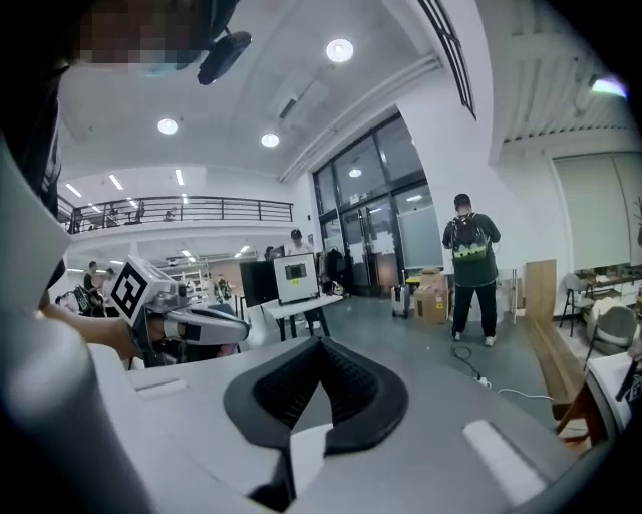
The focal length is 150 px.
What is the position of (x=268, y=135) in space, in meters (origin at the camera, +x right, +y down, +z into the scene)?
(-1.524, -3.654, 3.499)

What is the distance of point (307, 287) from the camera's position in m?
1.521

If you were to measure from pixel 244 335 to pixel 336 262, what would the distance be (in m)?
4.043

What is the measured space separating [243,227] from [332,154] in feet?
12.135

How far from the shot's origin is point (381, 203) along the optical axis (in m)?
3.443

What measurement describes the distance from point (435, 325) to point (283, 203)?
19.406 feet

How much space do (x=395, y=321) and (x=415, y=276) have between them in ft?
3.963

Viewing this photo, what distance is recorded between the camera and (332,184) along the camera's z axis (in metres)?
4.582

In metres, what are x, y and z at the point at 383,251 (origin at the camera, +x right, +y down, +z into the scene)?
(1.540, -0.251, 3.578)

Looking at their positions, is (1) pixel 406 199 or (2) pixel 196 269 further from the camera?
(2) pixel 196 269

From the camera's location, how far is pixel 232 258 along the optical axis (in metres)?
4.969

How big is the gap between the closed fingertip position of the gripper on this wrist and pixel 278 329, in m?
2.999

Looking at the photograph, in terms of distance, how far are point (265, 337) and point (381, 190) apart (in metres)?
4.014

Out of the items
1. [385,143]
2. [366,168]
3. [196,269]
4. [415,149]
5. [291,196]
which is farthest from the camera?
[291,196]

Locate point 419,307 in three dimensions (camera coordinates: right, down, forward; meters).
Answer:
(1.562, 0.729, 2.108)

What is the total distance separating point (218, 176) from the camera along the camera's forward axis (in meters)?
4.214

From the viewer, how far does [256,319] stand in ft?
10.931

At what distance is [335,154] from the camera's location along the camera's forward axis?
4216mm

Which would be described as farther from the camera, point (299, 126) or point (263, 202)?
point (263, 202)

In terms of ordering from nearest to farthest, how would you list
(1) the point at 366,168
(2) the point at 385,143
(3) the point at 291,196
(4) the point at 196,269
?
(2) the point at 385,143 → (1) the point at 366,168 → (4) the point at 196,269 → (3) the point at 291,196

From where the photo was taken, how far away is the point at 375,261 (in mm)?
3785

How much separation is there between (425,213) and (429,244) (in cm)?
64.9

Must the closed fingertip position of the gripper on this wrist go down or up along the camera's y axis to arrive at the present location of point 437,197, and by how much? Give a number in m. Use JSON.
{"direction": "up", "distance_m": 1.228}

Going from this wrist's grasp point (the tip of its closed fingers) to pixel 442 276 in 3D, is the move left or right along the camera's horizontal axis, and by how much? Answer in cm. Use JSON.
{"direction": "right", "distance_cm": 197.7}

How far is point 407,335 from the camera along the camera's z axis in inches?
71.13

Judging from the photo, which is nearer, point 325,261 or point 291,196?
point 325,261

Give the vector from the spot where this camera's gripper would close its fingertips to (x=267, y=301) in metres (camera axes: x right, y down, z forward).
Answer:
(-0.595, 0.394, 1.509)
